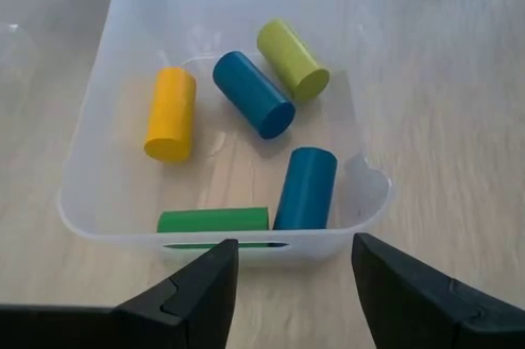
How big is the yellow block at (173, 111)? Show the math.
True size ≈ 6.7 cm
Endpoints: (165, 162), (181, 69)
Apparent size = sqrt((181 - 165)^2 + (162 - 69)^2) = 94 px
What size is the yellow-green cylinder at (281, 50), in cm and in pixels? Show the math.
True size ≈ 6.5 cm
Endpoints: (261, 27), (318, 93)
Apparent size = sqrt((318 - 261)^2 + (93 - 27)^2) = 87 px
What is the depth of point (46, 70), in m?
0.293
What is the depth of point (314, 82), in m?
0.232
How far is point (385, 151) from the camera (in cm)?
23.3
